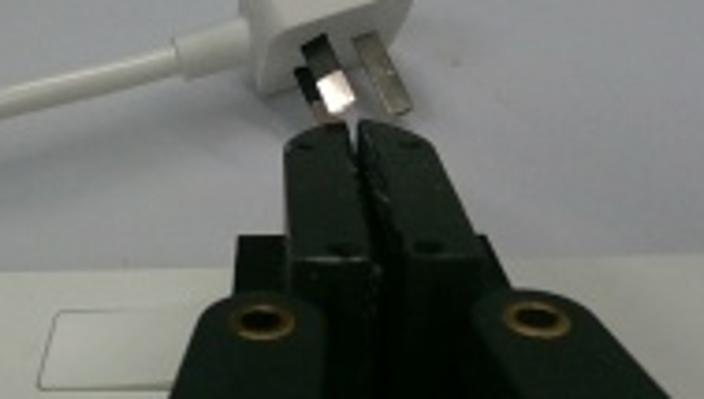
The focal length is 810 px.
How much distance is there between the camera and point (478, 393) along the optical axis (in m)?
0.068

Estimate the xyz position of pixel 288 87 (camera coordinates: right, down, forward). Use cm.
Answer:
(-1.5, -2.7, 19.1)

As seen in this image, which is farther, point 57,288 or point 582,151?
point 582,151

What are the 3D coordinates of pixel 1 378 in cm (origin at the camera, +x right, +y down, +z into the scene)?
(-5.2, 2.7, 11.9)

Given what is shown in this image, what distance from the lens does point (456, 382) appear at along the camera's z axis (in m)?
0.074

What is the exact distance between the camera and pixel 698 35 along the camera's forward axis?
20.3cm

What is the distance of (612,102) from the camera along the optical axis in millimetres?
189

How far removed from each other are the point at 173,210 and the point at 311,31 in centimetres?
4.8

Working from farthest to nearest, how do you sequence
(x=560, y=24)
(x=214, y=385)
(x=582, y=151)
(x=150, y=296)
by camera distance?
(x=560, y=24) > (x=582, y=151) > (x=150, y=296) > (x=214, y=385)

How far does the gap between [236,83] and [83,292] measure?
0.271ft

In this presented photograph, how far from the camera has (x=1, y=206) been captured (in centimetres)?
17.4

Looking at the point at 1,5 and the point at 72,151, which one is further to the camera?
the point at 1,5

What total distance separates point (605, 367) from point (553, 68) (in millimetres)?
144

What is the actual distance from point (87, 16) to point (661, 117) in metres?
0.150

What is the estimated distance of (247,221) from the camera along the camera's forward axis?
0.169 meters

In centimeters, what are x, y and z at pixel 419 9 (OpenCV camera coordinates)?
(1.7, -5.1, 21.4)

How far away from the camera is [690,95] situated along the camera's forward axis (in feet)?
0.619

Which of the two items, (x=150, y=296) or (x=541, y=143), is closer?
(x=150, y=296)

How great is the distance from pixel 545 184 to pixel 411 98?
0.126 feet

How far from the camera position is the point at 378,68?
0.600 ft

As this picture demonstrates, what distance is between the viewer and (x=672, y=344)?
0.397 ft

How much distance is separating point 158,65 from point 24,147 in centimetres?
4.3

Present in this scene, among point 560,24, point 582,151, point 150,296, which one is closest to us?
point 150,296
